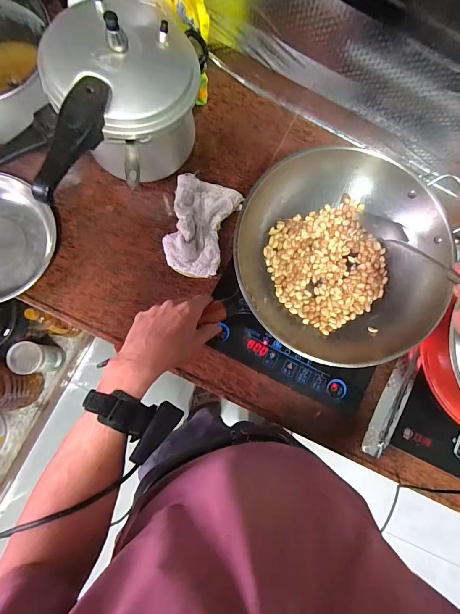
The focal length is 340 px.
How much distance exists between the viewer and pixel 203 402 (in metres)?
1.356

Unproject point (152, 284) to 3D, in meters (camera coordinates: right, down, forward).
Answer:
(-0.139, -0.040, 0.648)

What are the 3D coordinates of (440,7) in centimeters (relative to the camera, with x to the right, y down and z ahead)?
(34.8, -49.0, 54.1)

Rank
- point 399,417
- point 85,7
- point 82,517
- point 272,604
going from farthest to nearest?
point 399,417 > point 85,7 > point 82,517 > point 272,604

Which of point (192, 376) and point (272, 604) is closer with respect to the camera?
point (272, 604)

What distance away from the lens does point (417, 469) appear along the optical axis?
0.585 m

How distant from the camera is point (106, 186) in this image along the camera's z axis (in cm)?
68.0

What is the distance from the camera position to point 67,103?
487mm

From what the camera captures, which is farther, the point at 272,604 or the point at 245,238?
the point at 245,238

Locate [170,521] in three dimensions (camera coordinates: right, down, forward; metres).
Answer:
(-0.055, 0.207, 0.322)

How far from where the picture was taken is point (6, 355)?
1152 mm

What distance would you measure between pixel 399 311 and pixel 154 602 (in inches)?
19.24

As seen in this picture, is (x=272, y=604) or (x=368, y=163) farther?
(x=368, y=163)

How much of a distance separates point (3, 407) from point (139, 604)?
111.6 cm

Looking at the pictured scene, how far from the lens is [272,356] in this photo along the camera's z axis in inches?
22.77

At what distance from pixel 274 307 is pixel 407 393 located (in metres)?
0.306

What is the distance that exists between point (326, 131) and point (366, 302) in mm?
376

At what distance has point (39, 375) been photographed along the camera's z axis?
1.288 metres

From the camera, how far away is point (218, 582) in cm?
22.8

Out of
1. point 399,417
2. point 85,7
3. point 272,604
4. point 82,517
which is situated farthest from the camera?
point 399,417

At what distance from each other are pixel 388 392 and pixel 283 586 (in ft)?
1.563

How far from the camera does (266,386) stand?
0.615m

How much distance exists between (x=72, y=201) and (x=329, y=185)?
1.566ft
